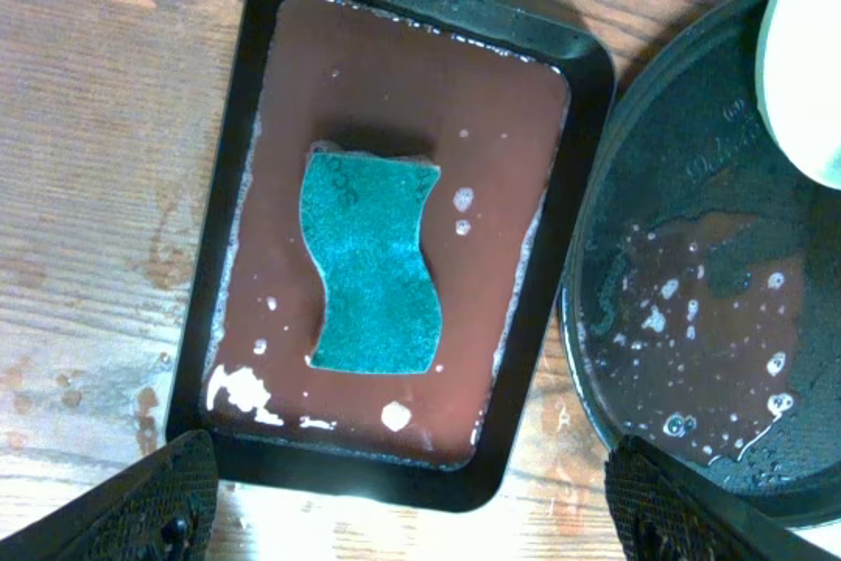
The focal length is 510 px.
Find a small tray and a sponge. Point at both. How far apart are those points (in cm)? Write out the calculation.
Small tray: pixel (231, 281), depth ≈ 28.5 cm
Sponge: pixel (376, 256), depth ≈ 26.7 cm
Offset in the image plane ≈ 8.4 cm
Depth offset = 28.5 - 26.7 = 1.8 cm
Straight-line distance = √(offset in the image plane² + depth offset²) = √(8.4² + 1.8²) = 8.6 cm
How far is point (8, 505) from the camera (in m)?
0.292
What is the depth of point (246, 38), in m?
0.256
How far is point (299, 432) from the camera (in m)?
0.308
